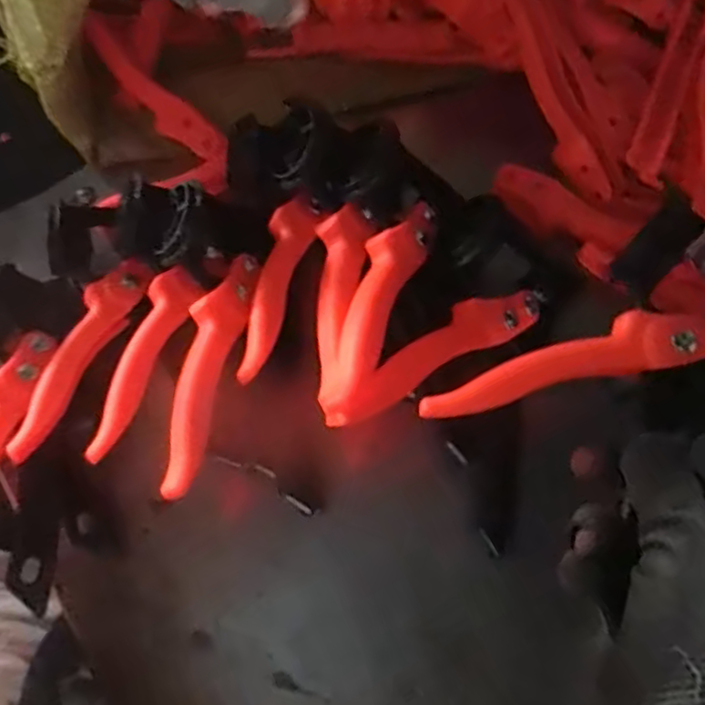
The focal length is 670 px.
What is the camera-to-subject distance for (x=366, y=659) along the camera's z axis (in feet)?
1.055

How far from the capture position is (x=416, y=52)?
416 mm

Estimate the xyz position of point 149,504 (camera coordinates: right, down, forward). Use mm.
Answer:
(-106, 80, 351)

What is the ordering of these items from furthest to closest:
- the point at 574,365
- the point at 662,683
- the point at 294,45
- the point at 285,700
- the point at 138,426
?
the point at 294,45, the point at 138,426, the point at 285,700, the point at 574,365, the point at 662,683

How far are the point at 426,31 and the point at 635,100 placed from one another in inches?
5.04

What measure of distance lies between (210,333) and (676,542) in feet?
0.703

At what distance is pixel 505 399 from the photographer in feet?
0.902

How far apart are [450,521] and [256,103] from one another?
0.897ft

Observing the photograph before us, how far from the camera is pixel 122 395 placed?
1.046ft

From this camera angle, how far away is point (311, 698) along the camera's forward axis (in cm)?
31.8

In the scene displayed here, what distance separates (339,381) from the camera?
0.289 meters

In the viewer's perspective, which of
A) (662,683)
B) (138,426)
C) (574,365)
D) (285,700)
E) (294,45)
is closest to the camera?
(662,683)

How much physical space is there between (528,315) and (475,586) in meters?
0.135

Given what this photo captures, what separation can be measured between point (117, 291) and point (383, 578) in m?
0.201

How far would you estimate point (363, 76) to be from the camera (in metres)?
0.409

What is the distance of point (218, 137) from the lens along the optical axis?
1.277 feet

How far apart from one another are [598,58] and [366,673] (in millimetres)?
352

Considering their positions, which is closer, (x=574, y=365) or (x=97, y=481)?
(x=574, y=365)

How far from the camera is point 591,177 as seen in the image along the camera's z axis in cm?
37.0

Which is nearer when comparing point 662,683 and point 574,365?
point 662,683

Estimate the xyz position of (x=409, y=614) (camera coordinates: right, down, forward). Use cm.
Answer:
(2.8, 12.8, 32.6)

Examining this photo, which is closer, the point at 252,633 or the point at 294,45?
the point at 252,633

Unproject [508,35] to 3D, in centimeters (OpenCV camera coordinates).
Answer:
(8.3, -16.9, 36.0)
